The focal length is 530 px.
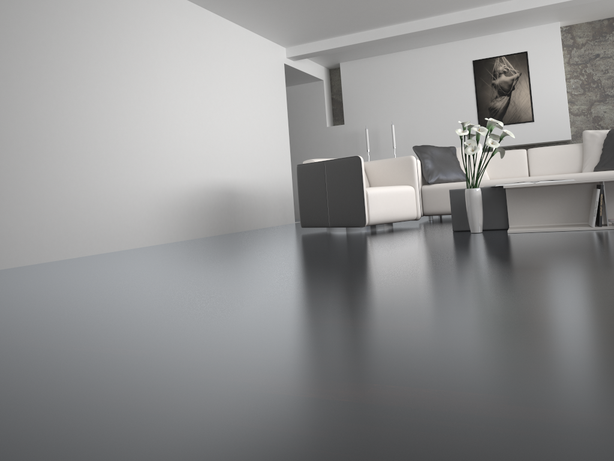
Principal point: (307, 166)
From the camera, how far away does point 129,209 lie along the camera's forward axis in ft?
15.0

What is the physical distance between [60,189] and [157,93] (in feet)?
4.73

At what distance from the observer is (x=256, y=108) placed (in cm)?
669

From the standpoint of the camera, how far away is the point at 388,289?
1.76 m

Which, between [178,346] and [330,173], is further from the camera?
[330,173]

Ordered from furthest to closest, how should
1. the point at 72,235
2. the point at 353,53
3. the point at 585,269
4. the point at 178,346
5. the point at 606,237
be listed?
the point at 353,53, the point at 72,235, the point at 606,237, the point at 585,269, the point at 178,346

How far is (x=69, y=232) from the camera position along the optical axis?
3985mm

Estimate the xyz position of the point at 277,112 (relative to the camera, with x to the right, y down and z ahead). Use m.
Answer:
(-0.40, -0.74, 7.20)

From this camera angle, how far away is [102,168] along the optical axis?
434cm

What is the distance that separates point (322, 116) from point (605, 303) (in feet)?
24.7

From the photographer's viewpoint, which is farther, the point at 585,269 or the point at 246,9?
the point at 246,9

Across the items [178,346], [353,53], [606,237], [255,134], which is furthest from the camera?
[353,53]

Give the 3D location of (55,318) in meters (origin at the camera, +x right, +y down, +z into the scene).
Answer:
(-0.80, 0.48, 1.67)

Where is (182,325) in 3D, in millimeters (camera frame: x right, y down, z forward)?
(-341, 433, 1448)

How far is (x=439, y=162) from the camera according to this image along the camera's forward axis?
18.7ft

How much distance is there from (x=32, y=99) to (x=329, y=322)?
331 cm

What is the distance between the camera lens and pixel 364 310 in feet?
4.81

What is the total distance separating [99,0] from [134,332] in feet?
12.5

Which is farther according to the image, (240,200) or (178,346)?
(240,200)

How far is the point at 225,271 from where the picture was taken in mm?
2567

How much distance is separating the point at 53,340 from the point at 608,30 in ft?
26.0

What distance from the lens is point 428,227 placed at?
4.63 m

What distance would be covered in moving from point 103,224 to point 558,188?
3461 mm
